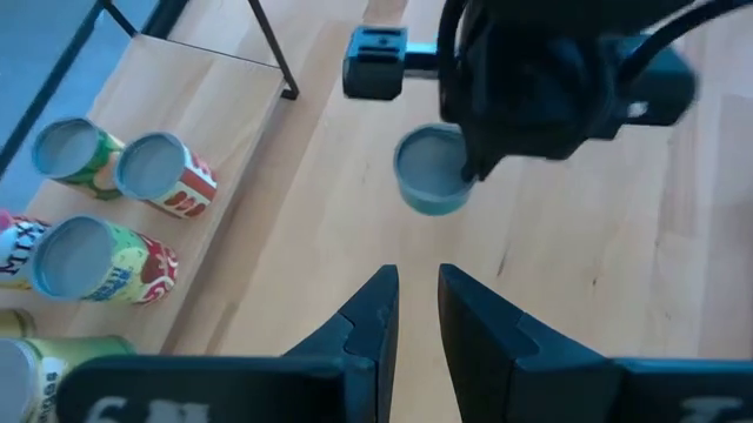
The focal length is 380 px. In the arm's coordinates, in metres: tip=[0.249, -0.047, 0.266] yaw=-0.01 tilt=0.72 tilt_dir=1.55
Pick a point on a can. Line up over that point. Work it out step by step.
Can: pixel (98, 262)
Where the gripper would land: (390, 339)
Offset right in the picture ≈ -0.220 m
Offset up in the picture ≈ 0.049 m
Picture right, in the arm's axes = (cos(yaw), sin(yaw)) = (cos(-0.01), sin(-0.01)) = (1.000, -0.010)
Picture up, in the arm's axes = (-sin(yaw), cos(yaw)) = (0.010, 1.000)
Move = offset right × picture right + offset up × picture up = -0.220 × (1.000, -0.010) + 0.049 × (0.010, 1.000) = (-0.220, 0.051) m
Target = tip + move = (0.249, -0.047) + (-0.220, 0.051) = (0.029, 0.004) m
Length of the move = √((-0.220)² + 0.051²) = 0.226 m
Lined up before moving (within 0.02 m)? 0.226 ≥ 0.02, so no
